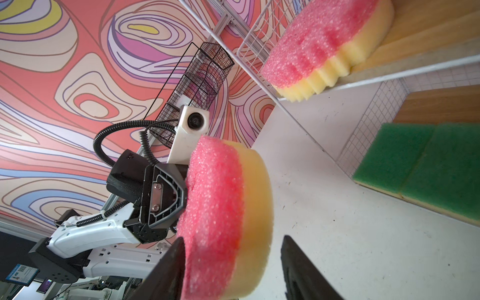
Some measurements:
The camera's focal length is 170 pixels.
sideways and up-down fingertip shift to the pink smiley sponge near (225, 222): left 4 millimetres / up 18 millimetres
